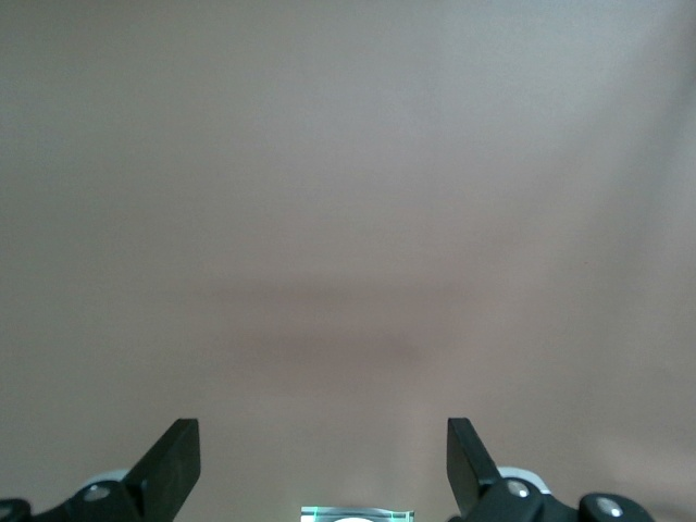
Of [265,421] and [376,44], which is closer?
[376,44]

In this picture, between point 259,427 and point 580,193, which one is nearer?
point 580,193

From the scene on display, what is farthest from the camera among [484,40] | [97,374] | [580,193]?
[97,374]

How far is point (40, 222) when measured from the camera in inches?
24.68

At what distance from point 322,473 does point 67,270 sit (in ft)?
1.715

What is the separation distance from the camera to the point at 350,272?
645mm

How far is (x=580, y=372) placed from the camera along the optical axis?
2.221ft

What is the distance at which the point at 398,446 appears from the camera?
0.701 metres

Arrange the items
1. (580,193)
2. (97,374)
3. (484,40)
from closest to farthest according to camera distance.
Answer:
(484,40), (580,193), (97,374)

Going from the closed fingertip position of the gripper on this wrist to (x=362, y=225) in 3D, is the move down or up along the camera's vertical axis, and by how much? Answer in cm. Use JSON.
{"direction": "up", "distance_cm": 12.2}

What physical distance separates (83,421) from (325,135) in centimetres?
60.8

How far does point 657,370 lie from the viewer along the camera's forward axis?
676 millimetres

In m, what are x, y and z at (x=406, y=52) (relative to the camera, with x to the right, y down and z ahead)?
(0.076, -0.295, 0.580)

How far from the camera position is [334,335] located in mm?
664

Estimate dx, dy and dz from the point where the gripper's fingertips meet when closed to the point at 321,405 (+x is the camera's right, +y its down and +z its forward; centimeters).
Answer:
(-3.9, 16.5, 52.2)

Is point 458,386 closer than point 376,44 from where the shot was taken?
No

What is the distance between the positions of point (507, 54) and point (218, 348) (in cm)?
60.8

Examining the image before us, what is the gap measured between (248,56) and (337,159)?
0.186 meters

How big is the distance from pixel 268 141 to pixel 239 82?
0.293ft

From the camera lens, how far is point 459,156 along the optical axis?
609mm

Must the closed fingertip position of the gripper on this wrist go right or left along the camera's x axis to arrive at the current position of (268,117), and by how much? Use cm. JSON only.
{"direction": "left", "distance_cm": 10.8}

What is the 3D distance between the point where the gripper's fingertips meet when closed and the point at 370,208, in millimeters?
485

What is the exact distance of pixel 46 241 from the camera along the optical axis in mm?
632

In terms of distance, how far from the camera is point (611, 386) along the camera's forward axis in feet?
2.236

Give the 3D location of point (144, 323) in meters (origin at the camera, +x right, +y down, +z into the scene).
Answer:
(-0.325, 0.091, 0.658)

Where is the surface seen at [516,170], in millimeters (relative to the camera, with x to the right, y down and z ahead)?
(240, -140, 613)

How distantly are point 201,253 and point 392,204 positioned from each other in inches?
11.64
